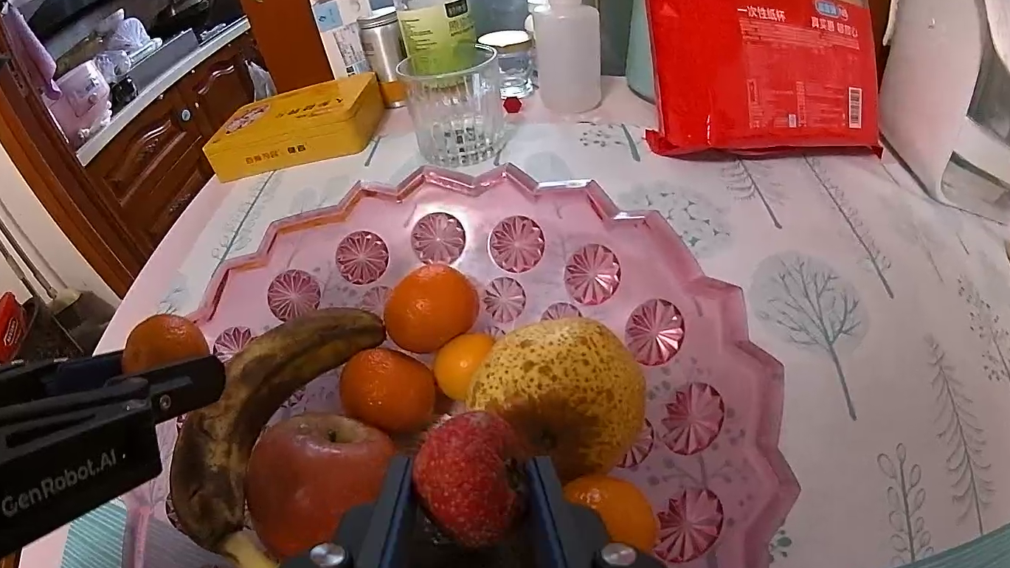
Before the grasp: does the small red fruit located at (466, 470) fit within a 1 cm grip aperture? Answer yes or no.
no
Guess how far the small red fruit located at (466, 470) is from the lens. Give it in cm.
10.1
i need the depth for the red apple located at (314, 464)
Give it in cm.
15.5
